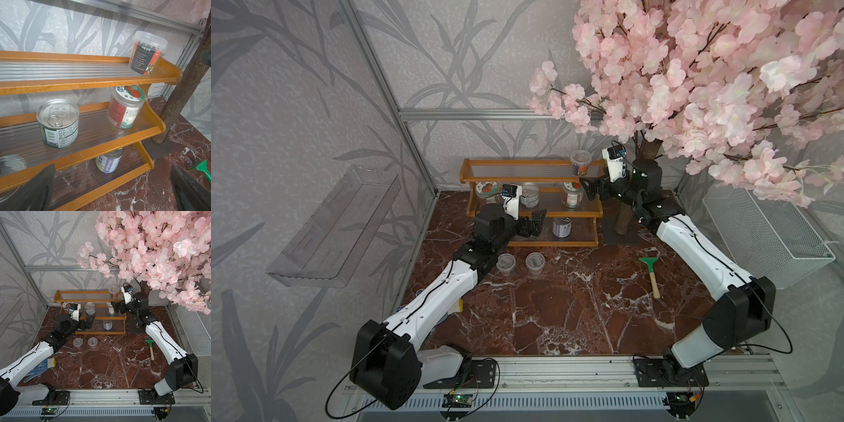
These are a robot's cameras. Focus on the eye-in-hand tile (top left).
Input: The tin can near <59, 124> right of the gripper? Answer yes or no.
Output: No
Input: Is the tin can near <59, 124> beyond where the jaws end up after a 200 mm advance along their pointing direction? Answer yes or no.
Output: No
